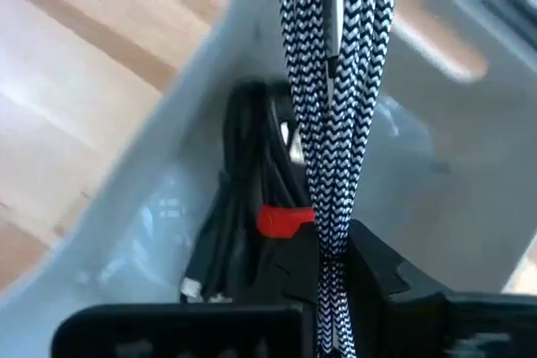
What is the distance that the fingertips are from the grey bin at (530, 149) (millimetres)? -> 170
